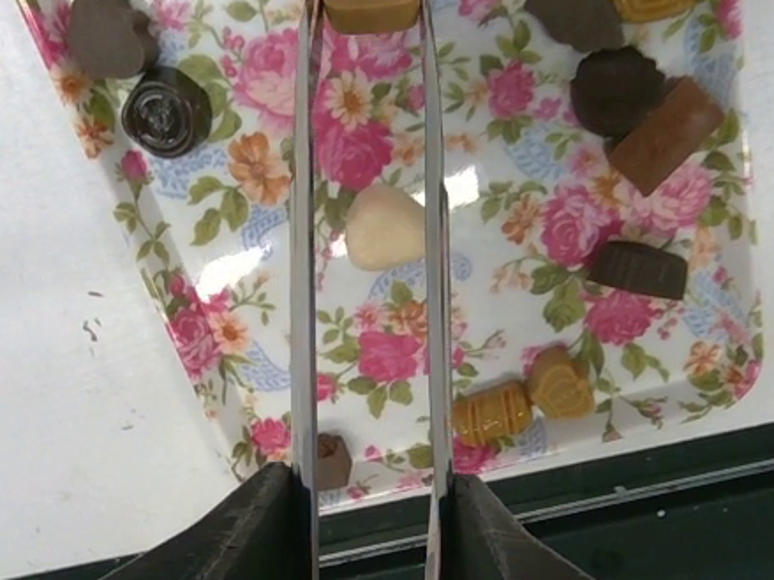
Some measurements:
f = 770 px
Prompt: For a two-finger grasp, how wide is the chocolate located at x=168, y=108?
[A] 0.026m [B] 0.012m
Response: A

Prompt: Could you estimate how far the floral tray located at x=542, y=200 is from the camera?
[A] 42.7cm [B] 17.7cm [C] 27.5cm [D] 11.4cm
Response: C

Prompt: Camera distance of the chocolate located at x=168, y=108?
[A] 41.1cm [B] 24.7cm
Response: B

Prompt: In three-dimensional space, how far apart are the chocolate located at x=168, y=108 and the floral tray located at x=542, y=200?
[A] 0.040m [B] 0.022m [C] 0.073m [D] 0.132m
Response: D

